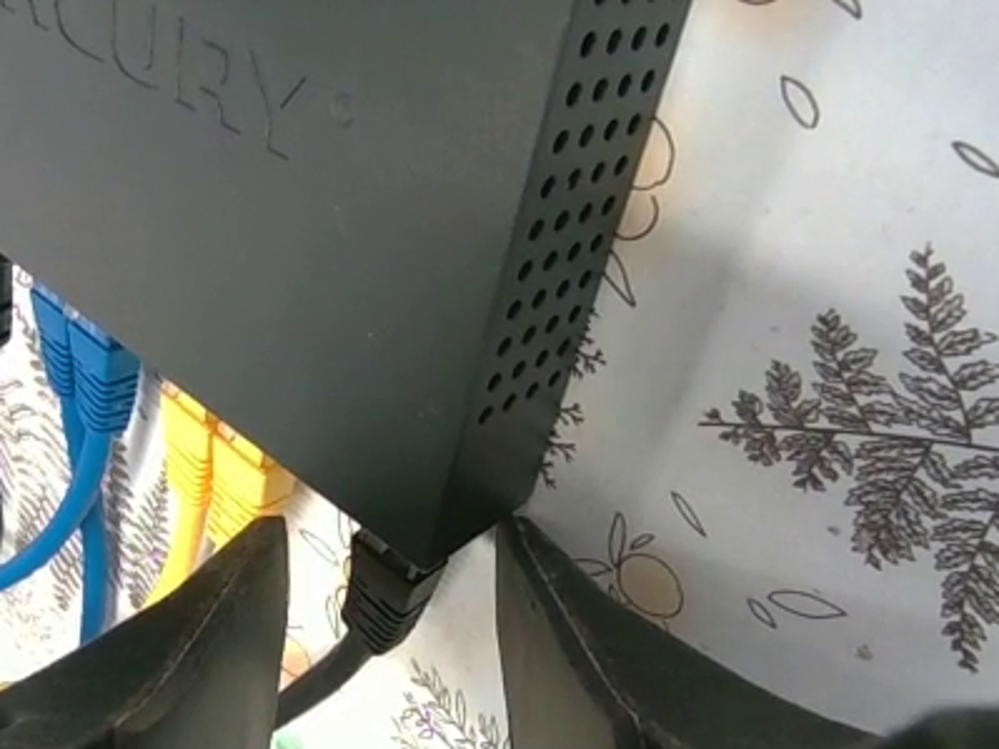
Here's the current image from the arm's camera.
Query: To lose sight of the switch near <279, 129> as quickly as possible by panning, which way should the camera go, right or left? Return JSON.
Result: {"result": "right"}
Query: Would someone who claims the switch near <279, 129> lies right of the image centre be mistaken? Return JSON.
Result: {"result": "yes"}
